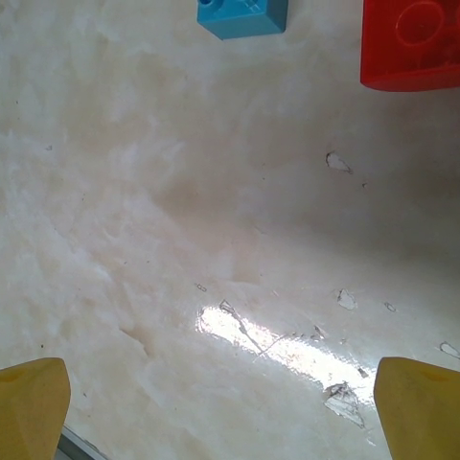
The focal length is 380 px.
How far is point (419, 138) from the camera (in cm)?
13.2
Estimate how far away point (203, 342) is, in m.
0.185
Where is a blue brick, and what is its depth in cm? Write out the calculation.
Position in the image: (243, 14)
Edge pixels: (196, 20), (286, 20)
Apparent span = 286 - 196 = 90 px
Actual span ~ 3.6 cm
Distance from the camera = focal length * actual span / apparent span = 380 * 3.6 / 90 = 15.2 cm
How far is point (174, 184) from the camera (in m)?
0.188
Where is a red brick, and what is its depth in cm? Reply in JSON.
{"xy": [445, 43], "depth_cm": 10.9}
